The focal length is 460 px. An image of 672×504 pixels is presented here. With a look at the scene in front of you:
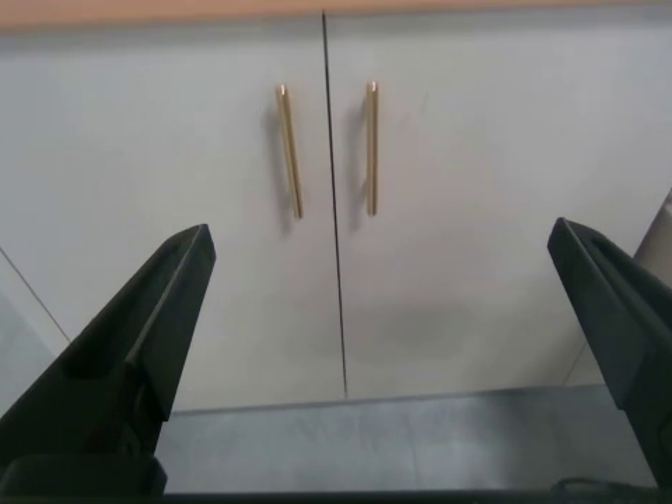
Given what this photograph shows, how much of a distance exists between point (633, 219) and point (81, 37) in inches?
23.86

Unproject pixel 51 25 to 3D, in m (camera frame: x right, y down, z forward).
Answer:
(-0.219, -0.174, 0.357)

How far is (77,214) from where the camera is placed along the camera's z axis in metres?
0.49

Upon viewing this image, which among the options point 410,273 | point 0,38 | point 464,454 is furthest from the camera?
point 464,454

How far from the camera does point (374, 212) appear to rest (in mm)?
485

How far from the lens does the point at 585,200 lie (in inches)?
20.45

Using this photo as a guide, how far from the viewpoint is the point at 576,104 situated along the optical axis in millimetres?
436

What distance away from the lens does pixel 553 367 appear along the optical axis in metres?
0.76

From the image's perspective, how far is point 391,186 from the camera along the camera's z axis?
1.637 ft

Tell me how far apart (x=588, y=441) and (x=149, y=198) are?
0.85 meters

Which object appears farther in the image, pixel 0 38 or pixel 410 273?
pixel 410 273

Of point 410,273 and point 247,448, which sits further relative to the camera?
point 247,448

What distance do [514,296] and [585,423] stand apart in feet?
1.36

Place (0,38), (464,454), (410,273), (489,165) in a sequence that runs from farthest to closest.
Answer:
(464,454)
(410,273)
(489,165)
(0,38)

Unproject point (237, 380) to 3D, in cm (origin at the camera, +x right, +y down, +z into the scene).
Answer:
(-15.4, 19.9, 71.5)

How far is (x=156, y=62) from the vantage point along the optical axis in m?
0.39

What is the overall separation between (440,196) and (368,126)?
0.13m

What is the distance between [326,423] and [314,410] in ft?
0.12

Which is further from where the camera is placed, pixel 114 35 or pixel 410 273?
pixel 410 273

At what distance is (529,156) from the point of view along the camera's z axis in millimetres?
473

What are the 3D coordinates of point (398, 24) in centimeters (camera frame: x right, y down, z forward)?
(5.1, -18.8, 37.9)

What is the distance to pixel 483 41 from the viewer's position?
15.39 inches

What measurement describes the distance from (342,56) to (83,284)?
41.9 centimetres
